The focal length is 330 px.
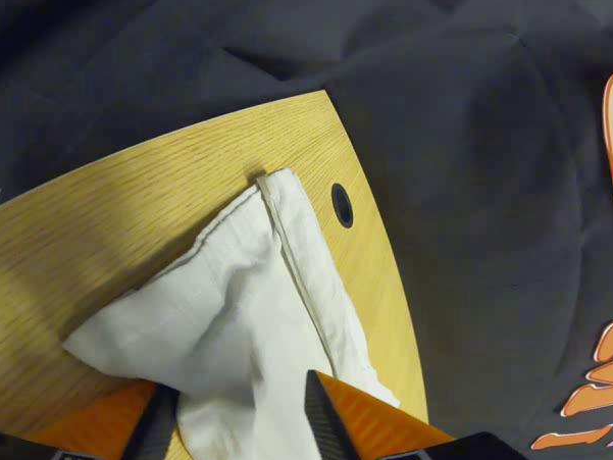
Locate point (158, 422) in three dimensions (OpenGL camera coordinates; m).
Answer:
(-0.049, -0.079, -0.089)

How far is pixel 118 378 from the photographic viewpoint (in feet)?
0.34

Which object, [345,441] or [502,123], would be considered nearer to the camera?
[345,441]

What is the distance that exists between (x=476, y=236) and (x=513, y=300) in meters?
0.15

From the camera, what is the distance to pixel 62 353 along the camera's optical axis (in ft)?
0.29

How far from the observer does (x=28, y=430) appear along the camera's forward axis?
2.40 inches

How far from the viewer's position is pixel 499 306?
0.48 metres

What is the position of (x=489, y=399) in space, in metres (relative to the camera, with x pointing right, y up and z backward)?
(0.464, -0.436, -0.591)

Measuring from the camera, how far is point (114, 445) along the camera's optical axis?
60 millimetres

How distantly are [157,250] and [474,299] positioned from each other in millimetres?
528

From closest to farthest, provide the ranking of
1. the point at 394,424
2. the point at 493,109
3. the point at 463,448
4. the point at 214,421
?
the point at 463,448 < the point at 394,424 < the point at 214,421 < the point at 493,109

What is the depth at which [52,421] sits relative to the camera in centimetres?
7.1

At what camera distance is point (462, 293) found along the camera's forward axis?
510 millimetres

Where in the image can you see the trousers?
(221, 326)

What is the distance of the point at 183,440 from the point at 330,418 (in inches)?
3.32

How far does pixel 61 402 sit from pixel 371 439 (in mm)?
110

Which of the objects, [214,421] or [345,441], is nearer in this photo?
[345,441]

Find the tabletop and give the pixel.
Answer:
[342, 203]

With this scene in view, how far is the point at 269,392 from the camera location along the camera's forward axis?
0.549 ft
